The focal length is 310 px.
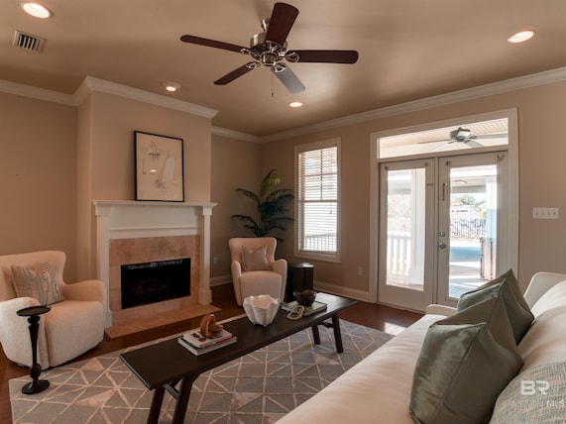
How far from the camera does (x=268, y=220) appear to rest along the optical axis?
5766 millimetres

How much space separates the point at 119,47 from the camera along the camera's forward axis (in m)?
2.69

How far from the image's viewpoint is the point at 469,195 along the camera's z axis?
382cm

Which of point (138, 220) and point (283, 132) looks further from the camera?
point (283, 132)

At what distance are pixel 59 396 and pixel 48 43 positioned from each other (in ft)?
9.36

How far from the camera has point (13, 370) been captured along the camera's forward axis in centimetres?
242

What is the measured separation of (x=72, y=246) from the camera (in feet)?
12.6

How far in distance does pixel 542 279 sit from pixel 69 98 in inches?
198

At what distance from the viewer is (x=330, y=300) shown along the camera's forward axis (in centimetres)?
293

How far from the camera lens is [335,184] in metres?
5.05

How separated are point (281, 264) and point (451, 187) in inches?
94.8

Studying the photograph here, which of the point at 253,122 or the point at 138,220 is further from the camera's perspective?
the point at 253,122

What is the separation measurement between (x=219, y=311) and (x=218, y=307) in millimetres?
165

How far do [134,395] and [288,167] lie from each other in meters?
4.27

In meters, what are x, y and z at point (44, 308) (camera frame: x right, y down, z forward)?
(-1.80, 0.73, 2.24)

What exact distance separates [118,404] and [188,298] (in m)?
2.15

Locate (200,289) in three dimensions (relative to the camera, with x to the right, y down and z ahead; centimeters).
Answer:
(-115, 109, 426)

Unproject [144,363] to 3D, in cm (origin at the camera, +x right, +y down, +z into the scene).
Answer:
(-76, 83, 165)

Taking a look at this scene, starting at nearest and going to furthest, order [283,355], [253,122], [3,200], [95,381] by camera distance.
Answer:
1. [95,381]
2. [283,355]
3. [3,200]
4. [253,122]

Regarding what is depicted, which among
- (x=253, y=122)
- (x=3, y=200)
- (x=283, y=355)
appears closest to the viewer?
(x=283, y=355)

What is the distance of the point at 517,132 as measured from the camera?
11.4 feet

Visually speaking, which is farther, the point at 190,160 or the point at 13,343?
the point at 190,160

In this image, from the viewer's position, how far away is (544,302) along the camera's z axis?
166 centimetres
